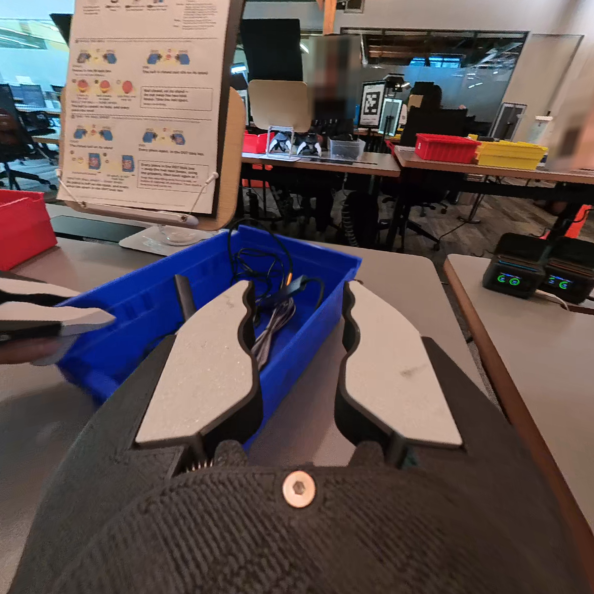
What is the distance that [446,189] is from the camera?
1533 millimetres

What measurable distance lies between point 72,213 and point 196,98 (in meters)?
0.538

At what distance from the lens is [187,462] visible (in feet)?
0.198

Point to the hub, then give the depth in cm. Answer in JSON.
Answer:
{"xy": [297, 281], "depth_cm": 36.0}

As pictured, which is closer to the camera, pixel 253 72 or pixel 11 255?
pixel 11 255

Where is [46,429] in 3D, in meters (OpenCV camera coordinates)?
(-0.240, 0.128, 0.260)

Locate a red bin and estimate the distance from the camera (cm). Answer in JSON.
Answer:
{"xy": [8, 229], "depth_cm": 47.6}

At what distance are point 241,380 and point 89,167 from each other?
1.952ft

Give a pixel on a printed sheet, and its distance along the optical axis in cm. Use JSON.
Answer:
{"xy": [144, 93], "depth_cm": 46.5}

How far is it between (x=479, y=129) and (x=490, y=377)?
584.7 cm

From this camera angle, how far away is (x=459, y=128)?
7.432 ft

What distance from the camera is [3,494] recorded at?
21.6cm

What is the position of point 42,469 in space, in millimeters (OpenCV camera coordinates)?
(-218, 148, 232)

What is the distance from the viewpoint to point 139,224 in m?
0.700

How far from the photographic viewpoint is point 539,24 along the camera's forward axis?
4.843 m

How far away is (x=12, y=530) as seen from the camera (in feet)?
0.650

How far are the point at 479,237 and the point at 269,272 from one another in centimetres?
305.0

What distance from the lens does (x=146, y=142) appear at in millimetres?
470

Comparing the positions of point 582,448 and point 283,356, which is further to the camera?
point 582,448

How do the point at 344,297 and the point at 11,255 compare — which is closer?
the point at 344,297
